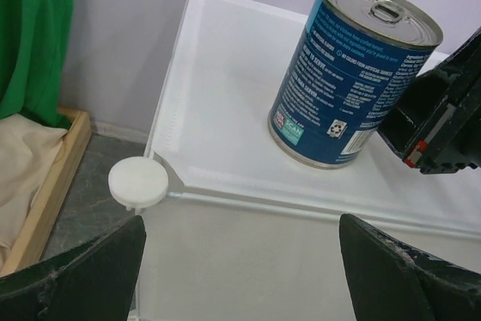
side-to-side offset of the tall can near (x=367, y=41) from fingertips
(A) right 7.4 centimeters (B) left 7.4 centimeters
(A)
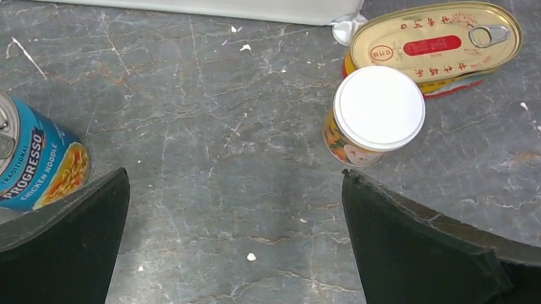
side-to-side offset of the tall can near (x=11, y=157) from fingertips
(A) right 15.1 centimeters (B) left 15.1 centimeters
(B)
